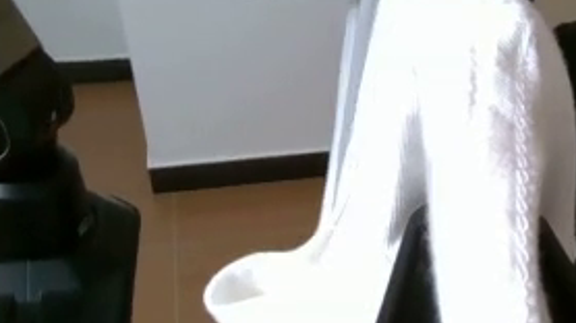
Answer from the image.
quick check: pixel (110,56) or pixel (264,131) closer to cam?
Pretty sure it's pixel (264,131).

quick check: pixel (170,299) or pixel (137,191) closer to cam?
Pretty sure it's pixel (170,299).

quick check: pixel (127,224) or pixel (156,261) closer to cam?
Pretty sure it's pixel (127,224).

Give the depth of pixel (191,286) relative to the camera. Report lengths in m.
1.69 m or so.

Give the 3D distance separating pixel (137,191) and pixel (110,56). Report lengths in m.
Roughly 0.70 m.

